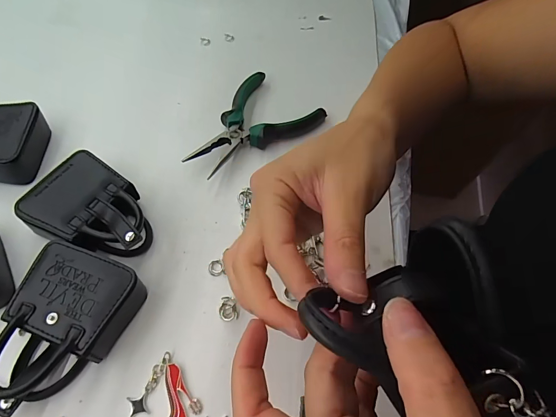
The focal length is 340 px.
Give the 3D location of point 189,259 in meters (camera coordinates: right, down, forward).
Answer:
(-0.076, 0.043, 0.280)

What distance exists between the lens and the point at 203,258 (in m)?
0.280

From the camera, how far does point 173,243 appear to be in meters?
0.285

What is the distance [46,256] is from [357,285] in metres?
0.218

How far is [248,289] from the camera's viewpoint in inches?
6.78

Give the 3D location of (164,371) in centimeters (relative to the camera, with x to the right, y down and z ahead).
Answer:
(-8.0, 11.4, 23.0)

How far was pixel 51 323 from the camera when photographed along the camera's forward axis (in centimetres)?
20.9

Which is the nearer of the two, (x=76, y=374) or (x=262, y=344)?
(x=262, y=344)

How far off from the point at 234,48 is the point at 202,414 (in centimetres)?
42.7

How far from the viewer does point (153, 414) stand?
21.7 centimetres

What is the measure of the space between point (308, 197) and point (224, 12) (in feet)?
1.329

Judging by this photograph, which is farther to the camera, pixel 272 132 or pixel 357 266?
pixel 272 132

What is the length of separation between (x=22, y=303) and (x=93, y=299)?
0.152 ft

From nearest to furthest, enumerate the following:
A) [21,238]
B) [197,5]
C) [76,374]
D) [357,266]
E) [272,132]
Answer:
1. [357,266]
2. [76,374]
3. [21,238]
4. [272,132]
5. [197,5]

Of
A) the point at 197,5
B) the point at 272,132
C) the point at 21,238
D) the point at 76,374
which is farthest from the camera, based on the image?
the point at 197,5

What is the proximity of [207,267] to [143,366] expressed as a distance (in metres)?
0.086

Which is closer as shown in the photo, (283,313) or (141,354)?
(283,313)

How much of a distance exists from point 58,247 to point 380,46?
0.461 meters

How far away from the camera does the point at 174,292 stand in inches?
10.41

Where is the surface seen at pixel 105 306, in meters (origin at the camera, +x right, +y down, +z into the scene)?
(-0.116, 0.066, 0.217)

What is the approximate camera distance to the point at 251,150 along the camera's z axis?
34.7 centimetres

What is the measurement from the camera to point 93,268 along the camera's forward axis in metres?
0.228

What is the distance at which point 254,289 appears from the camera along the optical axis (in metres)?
0.172
